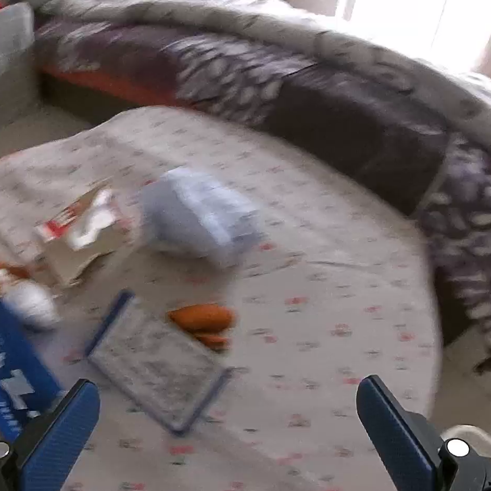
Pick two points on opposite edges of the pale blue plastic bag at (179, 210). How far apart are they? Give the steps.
Physical span ~ 10.9 cm
Endpoints: (135, 198), (261, 234)
Span in pixels = sqrt((261 - 135)**2 + (234 - 198)**2) = 131 px
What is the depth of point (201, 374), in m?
0.20
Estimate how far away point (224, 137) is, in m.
0.40
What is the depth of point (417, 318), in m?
0.27
